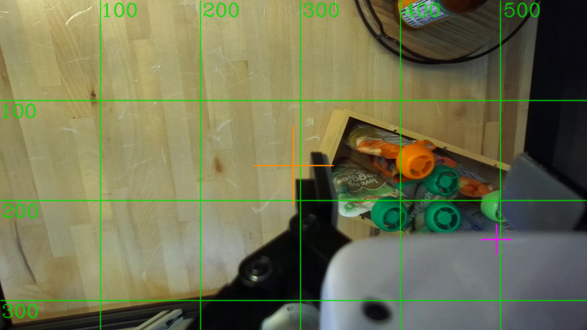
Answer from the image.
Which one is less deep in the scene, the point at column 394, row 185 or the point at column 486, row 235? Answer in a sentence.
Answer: Between the point at column 394, row 185 and the point at column 486, row 235, the one closer to the camera is the point at column 486, row 235.
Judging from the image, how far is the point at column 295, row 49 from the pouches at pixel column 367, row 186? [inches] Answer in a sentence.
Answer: The real-world distance between the point at column 295, row 49 and the pouches at pixel column 367, row 186 is approximately 7.8 inches.
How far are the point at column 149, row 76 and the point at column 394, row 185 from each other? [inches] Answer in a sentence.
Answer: Measured in 3D, the distance from the point at column 149, row 76 to the point at column 394, row 185 is 12.7 inches.
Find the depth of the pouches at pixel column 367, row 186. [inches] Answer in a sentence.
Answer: In this image, the depth of the pouches at pixel column 367, row 186 is roughly 14.4 inches.
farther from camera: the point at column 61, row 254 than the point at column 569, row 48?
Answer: No.
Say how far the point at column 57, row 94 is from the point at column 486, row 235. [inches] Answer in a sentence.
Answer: Going straight from the point at column 57, row 94 to the point at column 486, row 235 covers 18.2 inches.
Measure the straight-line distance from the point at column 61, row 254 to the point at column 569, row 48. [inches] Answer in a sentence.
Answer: The 3D distance between the point at column 61, row 254 and the point at column 569, row 48 comes to 34.6 inches.
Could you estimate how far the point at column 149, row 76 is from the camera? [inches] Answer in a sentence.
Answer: The depth of the point at column 149, row 76 is 15.8 inches.
